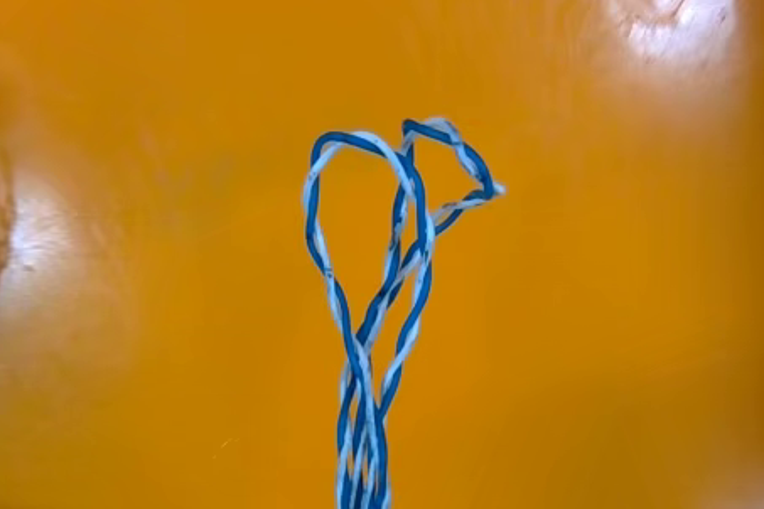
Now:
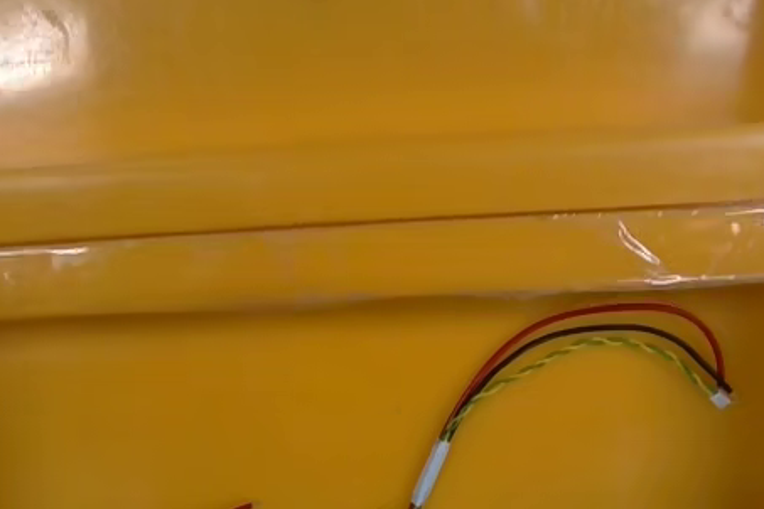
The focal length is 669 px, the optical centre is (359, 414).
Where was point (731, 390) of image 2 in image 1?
out of view
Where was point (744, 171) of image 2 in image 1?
out of view
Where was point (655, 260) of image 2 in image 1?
out of view
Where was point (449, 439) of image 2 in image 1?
out of view
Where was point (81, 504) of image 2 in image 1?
out of view
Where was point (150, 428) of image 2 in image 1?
out of view
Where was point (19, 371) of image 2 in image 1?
out of view
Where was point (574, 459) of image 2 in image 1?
out of view
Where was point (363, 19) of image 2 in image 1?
out of view
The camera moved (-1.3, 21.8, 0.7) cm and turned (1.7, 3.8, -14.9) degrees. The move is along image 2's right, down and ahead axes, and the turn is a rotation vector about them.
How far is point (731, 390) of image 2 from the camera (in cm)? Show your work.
In image 1: out of view, so can't triangulate
Depth ≈ 20.6 cm
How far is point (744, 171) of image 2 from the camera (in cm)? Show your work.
In image 1: out of view, so can't triangulate
Depth ≈ 13.2 cm
